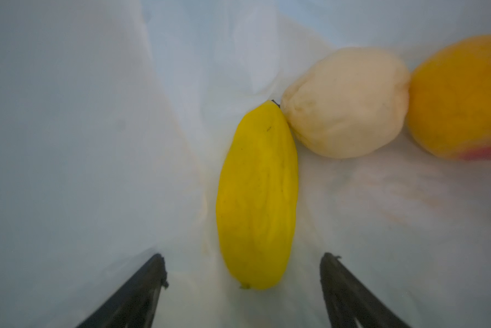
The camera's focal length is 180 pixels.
> Where do I need to move, side to side and up and down, to be pointing at the orange-red fruit @ [454, 100] (centimeters)? A rough figure will do. Digits only. Use signs: + is right and up.
(11, 7)
> How far do I need to slide sideways to line up with the beige fruit @ [346, 102] (centimeters)? A rough figure will do. Digits only. Use signs: + is right.
6
> What lateral correction lines the TCP up with the yellow oblong fruit @ [257, 203] (centimeters)? A rough figure will do. Digits only. Count right as positive.
1
> How far is the orange-red fruit @ [454, 100] beyond where the jaws currently end, along the gripper axis (centimeters)? A rough figure will do. Digits only.
3
> Along the line the hand is pointing, how far ahead of the fingertips does the yellow oblong fruit @ [257, 203] lie (centimeters)? A rough figure will do. Digits only.
2
